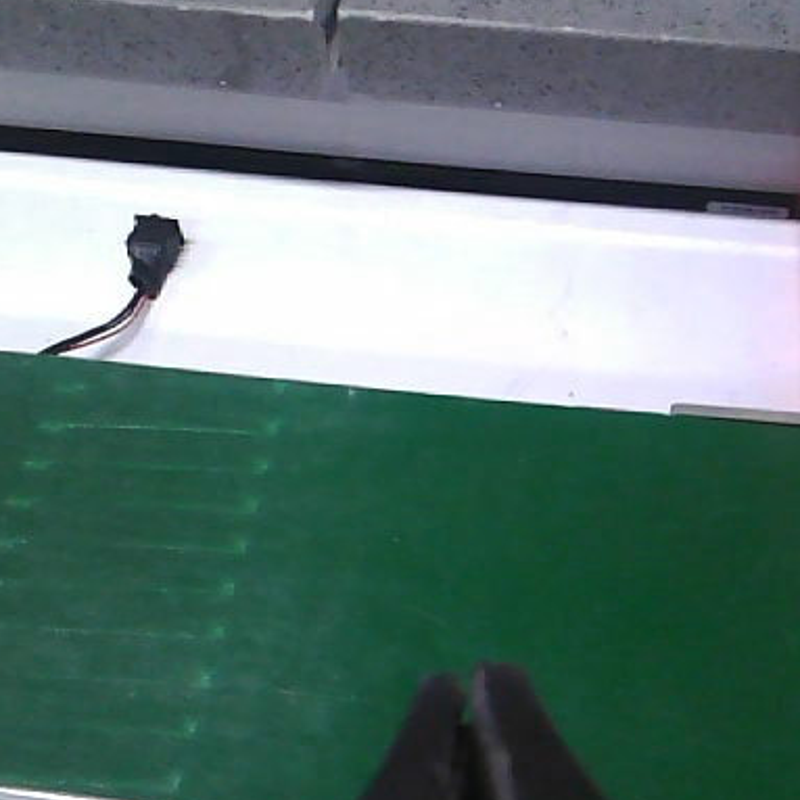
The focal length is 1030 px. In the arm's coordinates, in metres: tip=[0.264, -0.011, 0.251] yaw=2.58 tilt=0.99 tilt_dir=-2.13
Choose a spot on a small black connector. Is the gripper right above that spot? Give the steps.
Small black connector: at (155, 243)
Where the gripper would land: below the picture
Error right in the picture ≈ -0.145 m
Error up in the picture ≈ 0.320 m
Picture right, in the arm's axes = (cos(yaw), sin(yaw)) = (cos(2.58), sin(2.58)) = (-0.846, 0.533)
Picture up, in the arm's axes = (-sin(yaw), cos(yaw)) = (-0.533, -0.846)
Move = error right × picture right + error up × picture up = -0.145 × (-0.846, 0.533) + 0.320 × (-0.533, -0.846) = (-0.048, -0.348) m
Target = tip + move = (0.264, -0.011) + (-0.048, -0.348) = (0.216, -0.359) m
Length of the move = √((-0.048)² + (-0.348)²) = 0.351 m
Lined up (within 0.02 m)? 0.351 ≥ 0.02, so no
